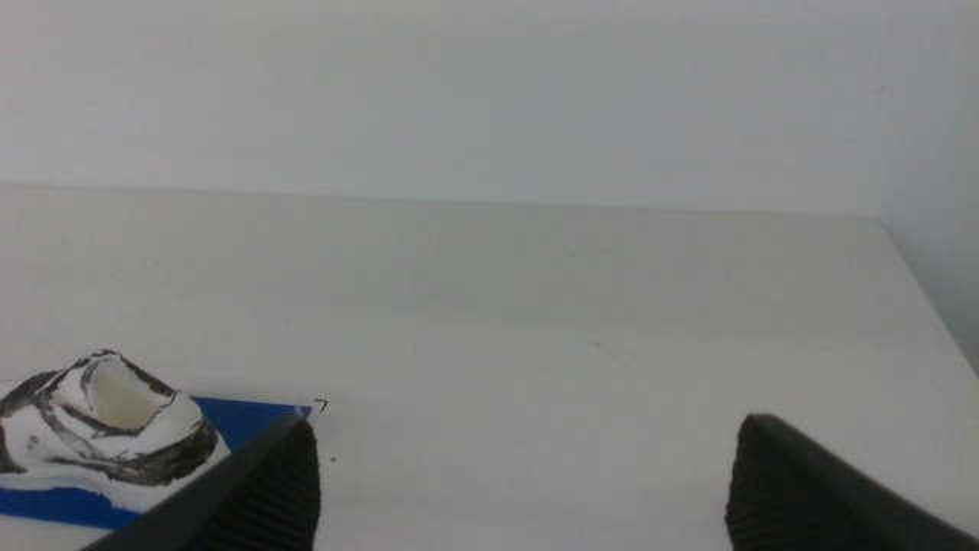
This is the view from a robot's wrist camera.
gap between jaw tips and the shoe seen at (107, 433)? The shoe seen at (107, 433) is located 27.1 centimeters from the end effector's fingertips.
